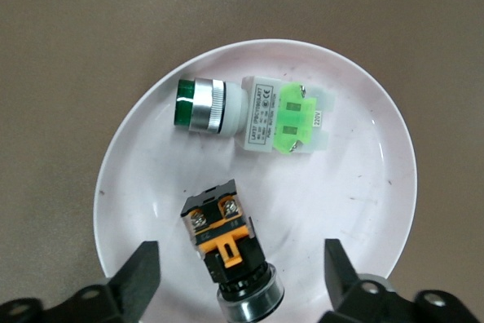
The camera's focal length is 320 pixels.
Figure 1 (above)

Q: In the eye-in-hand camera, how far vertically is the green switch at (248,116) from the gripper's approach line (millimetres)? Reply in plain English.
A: Just 70 mm up.
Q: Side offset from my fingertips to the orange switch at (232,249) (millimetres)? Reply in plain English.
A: Looks like 4 mm to the left.
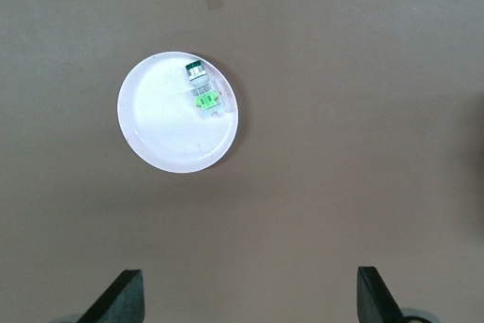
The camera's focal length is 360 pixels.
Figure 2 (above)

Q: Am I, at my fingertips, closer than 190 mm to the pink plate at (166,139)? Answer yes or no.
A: no
